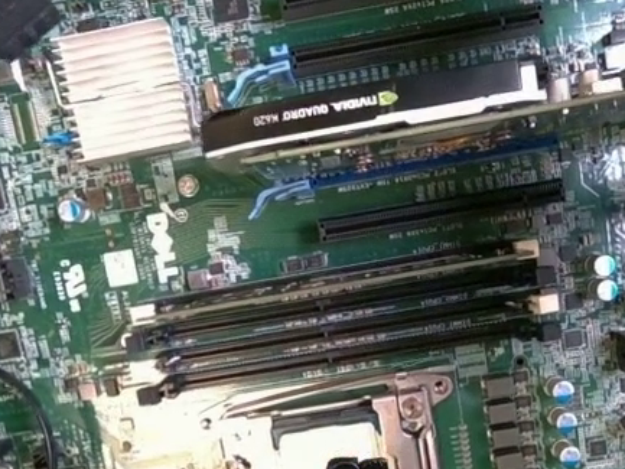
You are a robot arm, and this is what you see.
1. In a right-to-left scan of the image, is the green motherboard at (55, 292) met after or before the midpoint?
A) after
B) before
A
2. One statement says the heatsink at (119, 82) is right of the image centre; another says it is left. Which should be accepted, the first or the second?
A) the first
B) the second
B
